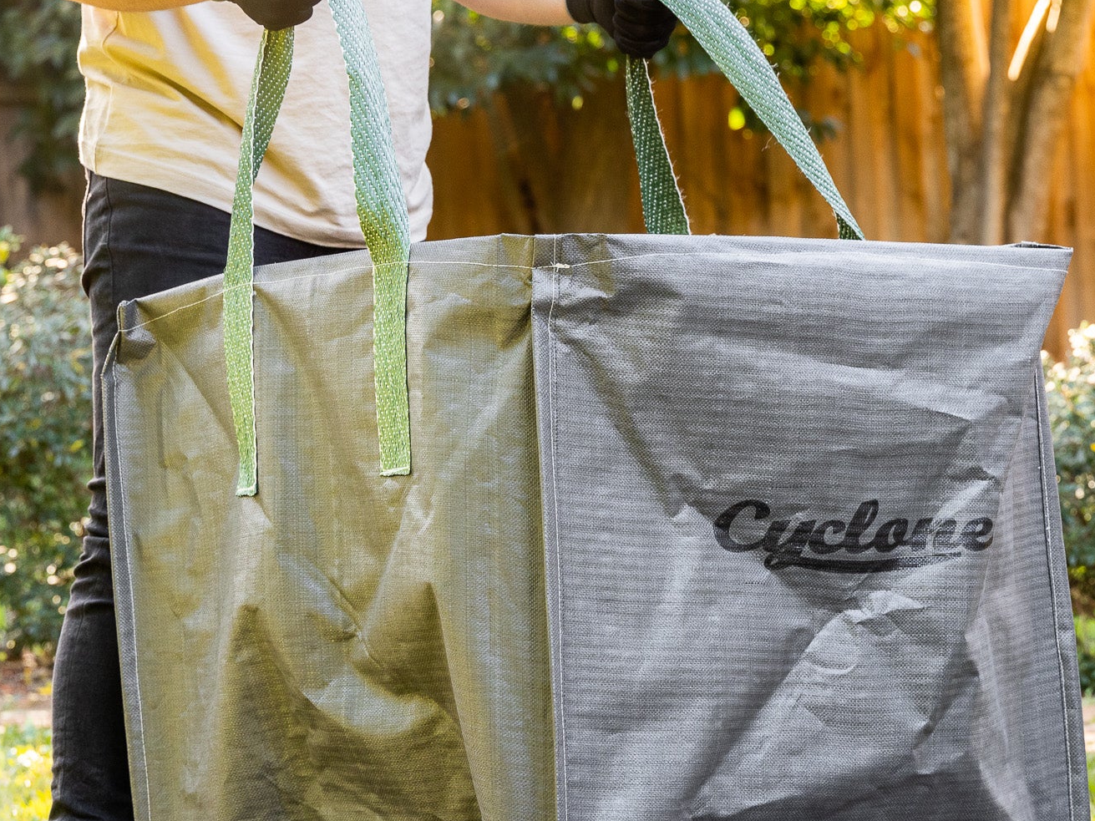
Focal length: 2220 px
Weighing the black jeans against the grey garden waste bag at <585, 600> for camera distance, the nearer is the grey garden waste bag.
